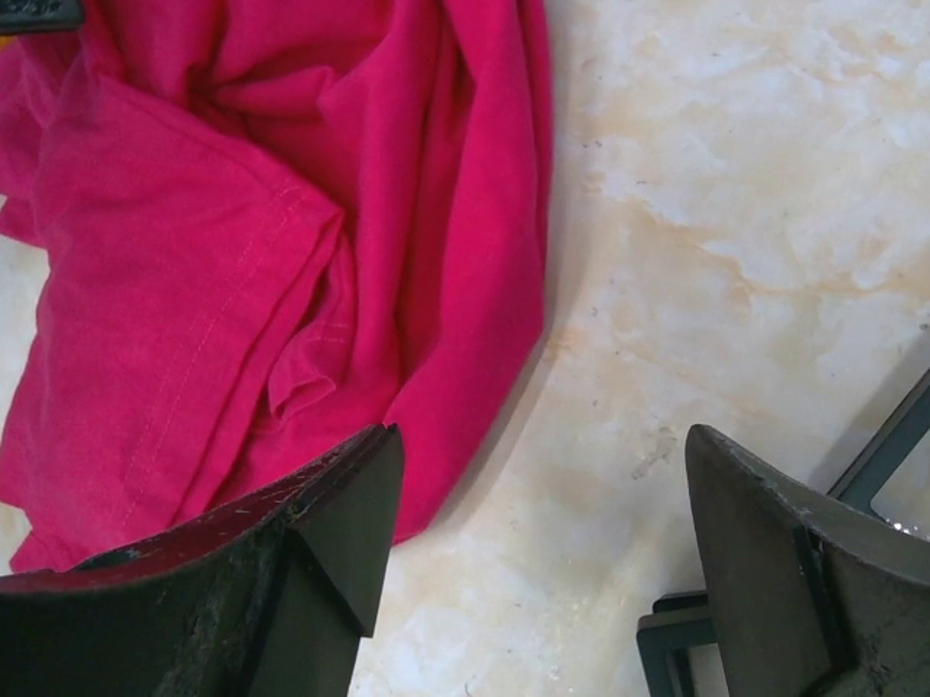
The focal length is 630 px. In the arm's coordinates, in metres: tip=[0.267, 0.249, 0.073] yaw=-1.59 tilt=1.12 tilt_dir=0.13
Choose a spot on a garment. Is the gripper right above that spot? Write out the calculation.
Garment: at (230, 217)
Going straight down, the gripper lands at: (594, 455)
Offset right in the picture ≈ -0.124 m
Offset up in the picture ≈ 0.084 m
Picture right, in the arm's axes = (cos(yaw), sin(yaw)) = (cos(-1.59), sin(-1.59)) = (-0.019, -1.000)
Picture up, in the arm's axes = (-sin(yaw), cos(yaw)) = (1.000, -0.019)
Move = offset right * picture right + offset up * picture up = -0.124 * (-0.019, -1.000) + 0.084 * (1.000, -0.019) = (0.086, 0.122) m
Goal = tip + move = (0.267, 0.249) + (0.086, 0.122) = (0.353, 0.371) m
Length of the move = sqrt(0.086^2 + 0.122^2) = 0.149 m
Lined up (within 0.02 m)? 0.149 >= 0.02, so no
